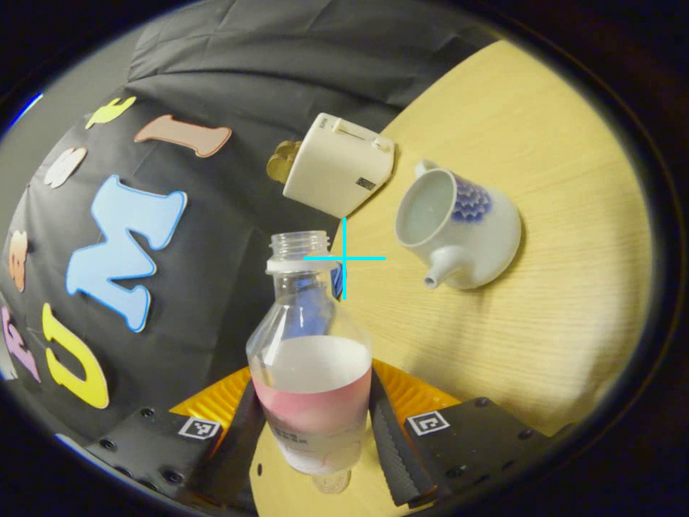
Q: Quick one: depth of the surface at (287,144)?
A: About 41.3 centimeters
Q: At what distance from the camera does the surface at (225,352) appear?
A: About 45.0 centimeters
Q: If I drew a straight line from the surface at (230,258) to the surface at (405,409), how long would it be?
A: About 51.0 centimeters
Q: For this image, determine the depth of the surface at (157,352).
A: About 37.0 centimeters
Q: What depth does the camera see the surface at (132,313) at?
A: About 35.4 centimeters
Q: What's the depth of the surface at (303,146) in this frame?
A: About 34.4 centimeters
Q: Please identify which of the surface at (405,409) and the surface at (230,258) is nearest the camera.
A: The surface at (405,409)
